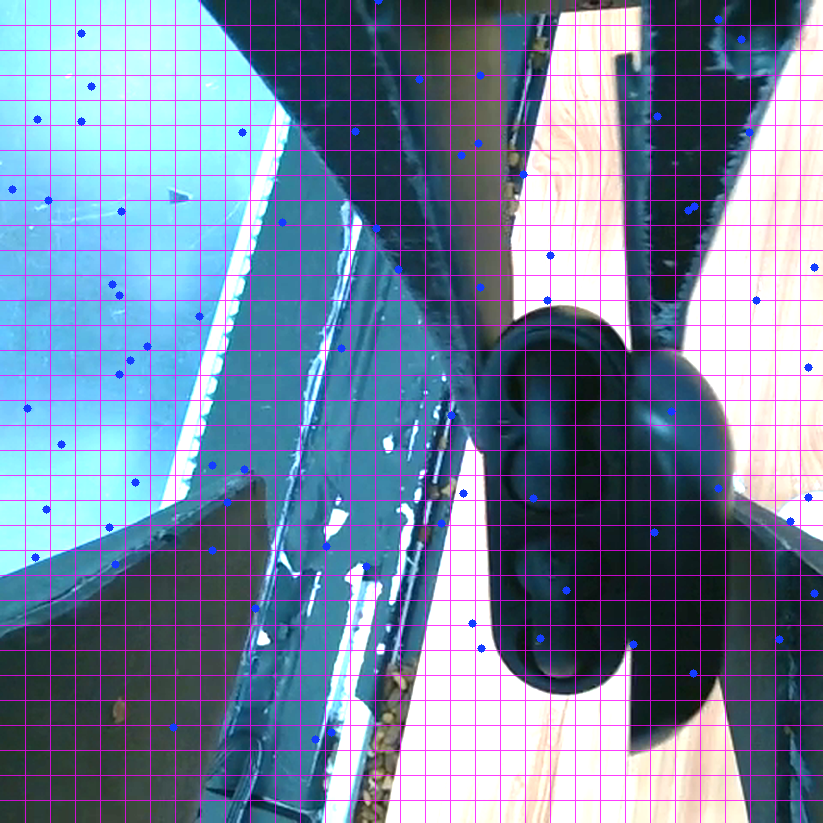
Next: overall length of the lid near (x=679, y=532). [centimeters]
Approximately 5.3 cm.
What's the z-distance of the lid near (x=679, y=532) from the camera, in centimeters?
Estimated at 9.6 cm.
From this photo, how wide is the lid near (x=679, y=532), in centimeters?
Around 1.3 cm across.
